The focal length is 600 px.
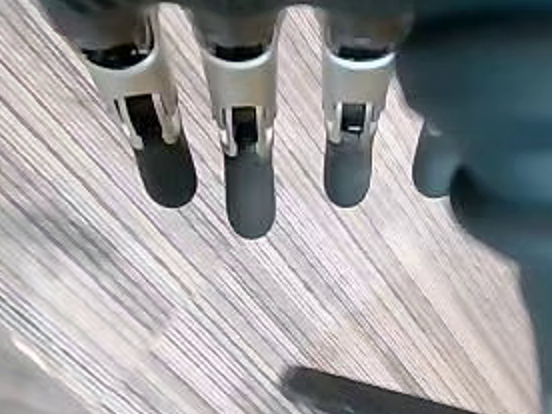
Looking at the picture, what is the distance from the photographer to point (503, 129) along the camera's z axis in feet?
0.163

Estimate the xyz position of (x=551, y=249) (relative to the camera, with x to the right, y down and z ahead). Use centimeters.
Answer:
(2.3, 0.4, 5.0)

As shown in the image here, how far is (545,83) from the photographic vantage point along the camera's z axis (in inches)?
1.81

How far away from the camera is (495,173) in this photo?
5.3 centimetres

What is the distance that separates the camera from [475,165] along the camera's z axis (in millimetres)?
55

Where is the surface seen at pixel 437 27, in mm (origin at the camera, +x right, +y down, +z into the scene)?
(13, -14, 53)

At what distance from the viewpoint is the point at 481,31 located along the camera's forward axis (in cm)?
4.9

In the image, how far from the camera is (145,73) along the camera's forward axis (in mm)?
132

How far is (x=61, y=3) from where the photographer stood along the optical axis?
0.085m

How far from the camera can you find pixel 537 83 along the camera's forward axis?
0.046 meters

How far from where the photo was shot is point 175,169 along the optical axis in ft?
0.535
